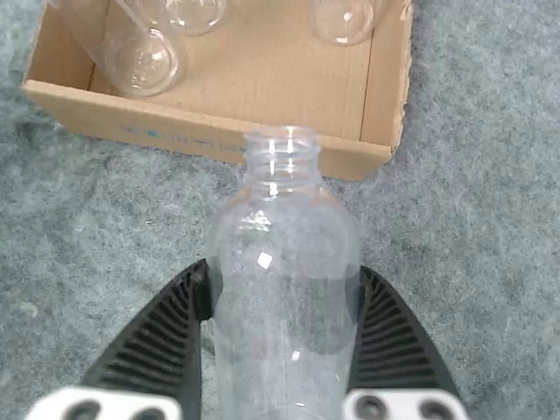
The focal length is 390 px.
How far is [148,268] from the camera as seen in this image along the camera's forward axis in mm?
205

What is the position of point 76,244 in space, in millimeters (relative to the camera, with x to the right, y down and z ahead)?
(-109, 17, 203)

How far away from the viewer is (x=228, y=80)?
0.22 metres

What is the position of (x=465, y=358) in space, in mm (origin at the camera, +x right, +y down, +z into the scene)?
(97, 81, 217)

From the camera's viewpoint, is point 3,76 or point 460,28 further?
point 460,28

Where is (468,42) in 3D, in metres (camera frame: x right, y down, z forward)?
(0.113, -0.106, 0.248)

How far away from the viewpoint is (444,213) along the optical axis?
0.23 meters

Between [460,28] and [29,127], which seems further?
[460,28]

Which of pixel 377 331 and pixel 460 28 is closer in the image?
pixel 377 331

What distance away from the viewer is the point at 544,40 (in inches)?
10.00

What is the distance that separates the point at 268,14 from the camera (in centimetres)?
23.4

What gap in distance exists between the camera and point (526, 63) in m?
0.25

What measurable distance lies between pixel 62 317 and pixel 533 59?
0.31m

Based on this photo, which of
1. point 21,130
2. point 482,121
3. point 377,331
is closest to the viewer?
point 377,331

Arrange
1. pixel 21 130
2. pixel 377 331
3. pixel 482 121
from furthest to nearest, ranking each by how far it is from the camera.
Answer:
pixel 482 121
pixel 21 130
pixel 377 331

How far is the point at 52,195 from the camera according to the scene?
0.672 ft

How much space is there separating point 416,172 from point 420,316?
0.267 feet

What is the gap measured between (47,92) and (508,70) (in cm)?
25.4

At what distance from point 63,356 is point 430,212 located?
208 millimetres

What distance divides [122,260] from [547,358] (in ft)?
0.78

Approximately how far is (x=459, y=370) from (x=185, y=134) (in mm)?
189

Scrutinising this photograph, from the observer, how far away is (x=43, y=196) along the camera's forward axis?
20.4cm

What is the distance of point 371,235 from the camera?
0.22 meters
